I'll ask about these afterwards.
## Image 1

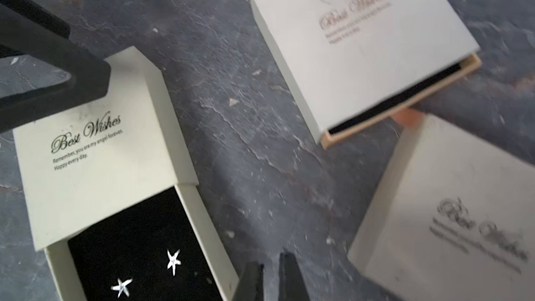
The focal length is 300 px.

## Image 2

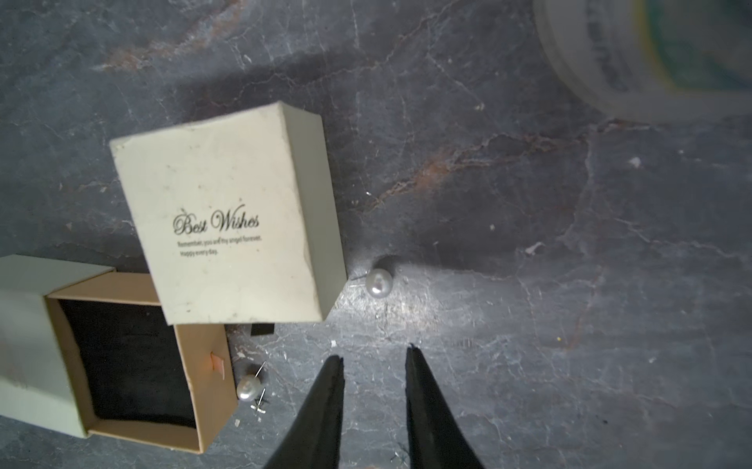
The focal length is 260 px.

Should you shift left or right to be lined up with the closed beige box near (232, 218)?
Left

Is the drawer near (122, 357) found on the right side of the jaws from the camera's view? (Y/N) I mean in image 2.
N

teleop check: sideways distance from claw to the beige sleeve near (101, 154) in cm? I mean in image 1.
8.9 cm left

